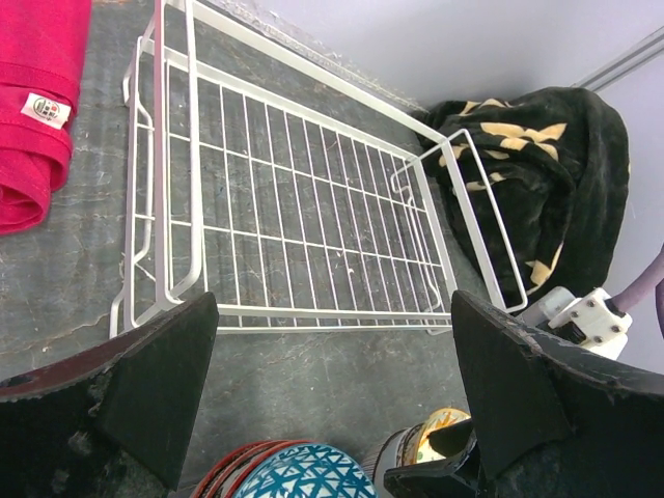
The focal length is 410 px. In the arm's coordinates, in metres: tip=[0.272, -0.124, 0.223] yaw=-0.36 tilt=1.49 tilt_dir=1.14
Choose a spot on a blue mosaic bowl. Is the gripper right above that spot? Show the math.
Blue mosaic bowl: pixel (305, 471)
Where the gripper would land: (140, 403)
Offset right in the picture: about 0.069 m
Offset up in the picture: about -0.046 m
Picture right, in the arm's axes = (cos(yaw), sin(yaw)) = (cos(-0.36), sin(-0.36)) = (0.936, -0.352)
Picture up, in the arm's axes = (-sin(yaw), cos(yaw)) = (0.352, 0.936)
Move = offset right * picture right + offset up * picture up = 0.069 * (0.936, -0.352) + (-0.046) * (0.352, 0.936) = (0.048, -0.067) m
Goal = tip + move = (0.272, -0.124) + (0.048, -0.067) = (0.320, -0.191) m
Length of the move = sqrt(0.048^2 + (-0.067)^2) = 0.082 m
Lined up (within 0.02 m)? 0.082 >= 0.02, so no
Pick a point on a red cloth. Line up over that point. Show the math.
Red cloth: pixel (43, 31)
Where the gripper would land: (140, 403)
Offset right in the picture: about -0.154 m
Offset up in the picture: about 0.266 m
Picture right, in the arm's axes = (cos(yaw), sin(yaw)) = (cos(-0.36), sin(-0.36)) = (0.936, -0.352)
Picture up, in the arm's axes = (-sin(yaw), cos(yaw)) = (0.352, 0.936)
Move = offset right * picture right + offset up * picture up = -0.154 * (0.936, -0.352) + 0.266 * (0.352, 0.936) = (-0.051, 0.303) m
Goal = tip + move = (0.272, -0.124) + (-0.051, 0.303) = (0.221, 0.179) m
Length of the move = sqrt((-0.051)^2 + 0.303^2) = 0.307 m
Lined up to begin with (within 0.02 m)? 0.307 >= 0.02, so no
